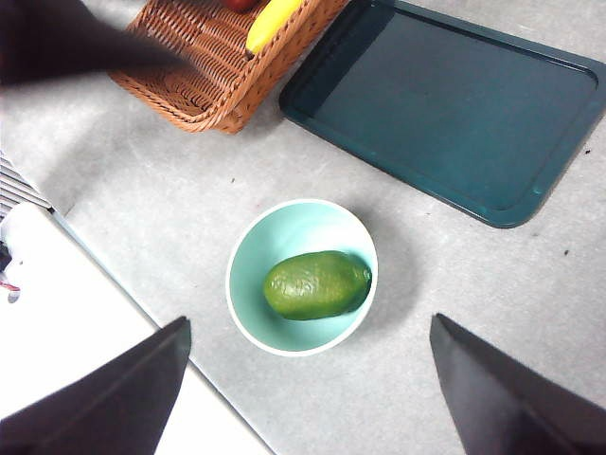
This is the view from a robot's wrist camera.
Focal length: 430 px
<question>Any idea how wide the olive-green avocado at (314,282) is?
[A] 1.2 in
[B] 2.0 in</question>
<answer>[B]</answer>
<question>What would a ruler say the olive-green avocado at (314,282) is, lengthwise?
[A] 3.3 in
[B] 6.6 in</question>
<answer>[A]</answer>
<question>I'm trying to figure out if the olive-green avocado at (314,282) or the dark flat tray at (454,105) is closer to the camera. Which?
[A] the olive-green avocado
[B] the dark flat tray</question>
<answer>[A]</answer>
<question>Find the distance between the wicker basket at (219,66) and the camera.
[A] 30.1 in
[B] 19.2 in
[C] 12.2 in</question>
<answer>[B]</answer>
